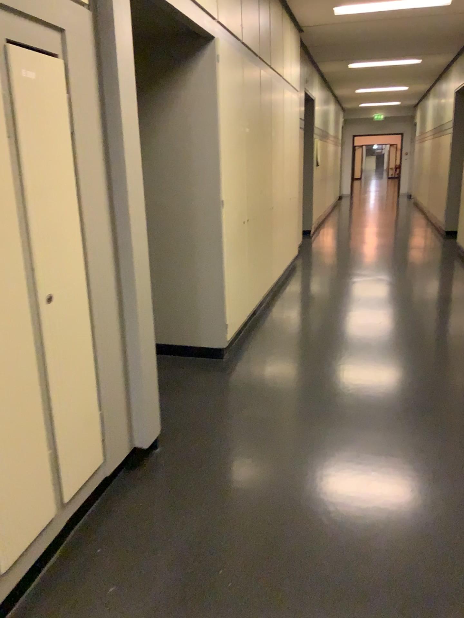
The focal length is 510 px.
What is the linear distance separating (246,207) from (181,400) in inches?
71.6

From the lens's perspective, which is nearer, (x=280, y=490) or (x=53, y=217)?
(x=53, y=217)

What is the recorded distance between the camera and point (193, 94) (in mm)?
3305

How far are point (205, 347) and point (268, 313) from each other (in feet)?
3.93

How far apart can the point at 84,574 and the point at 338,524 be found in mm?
977

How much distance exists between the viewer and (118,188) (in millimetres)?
2117

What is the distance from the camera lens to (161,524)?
2062 millimetres

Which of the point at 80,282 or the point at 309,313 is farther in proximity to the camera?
the point at 309,313

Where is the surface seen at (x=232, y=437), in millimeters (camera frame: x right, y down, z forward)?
(5, 712, 2711)

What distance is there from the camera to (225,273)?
372 cm

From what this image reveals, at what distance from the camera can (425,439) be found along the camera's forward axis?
2646 mm

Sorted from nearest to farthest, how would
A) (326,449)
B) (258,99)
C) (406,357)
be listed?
(326,449), (406,357), (258,99)

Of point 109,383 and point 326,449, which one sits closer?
point 109,383

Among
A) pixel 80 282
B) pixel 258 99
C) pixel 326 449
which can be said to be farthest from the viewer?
pixel 258 99

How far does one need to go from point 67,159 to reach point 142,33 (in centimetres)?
184

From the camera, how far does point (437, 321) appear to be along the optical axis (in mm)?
4453

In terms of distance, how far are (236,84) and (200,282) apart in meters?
1.51

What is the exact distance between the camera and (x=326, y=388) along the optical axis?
10.7 feet

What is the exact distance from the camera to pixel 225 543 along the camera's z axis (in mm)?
1955

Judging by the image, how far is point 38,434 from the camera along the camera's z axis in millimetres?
1735

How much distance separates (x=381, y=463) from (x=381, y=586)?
0.76m

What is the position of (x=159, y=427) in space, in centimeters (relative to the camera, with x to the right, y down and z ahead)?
(-39, 68, 280)

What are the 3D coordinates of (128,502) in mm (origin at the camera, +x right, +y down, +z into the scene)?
(-438, 853, 2188)
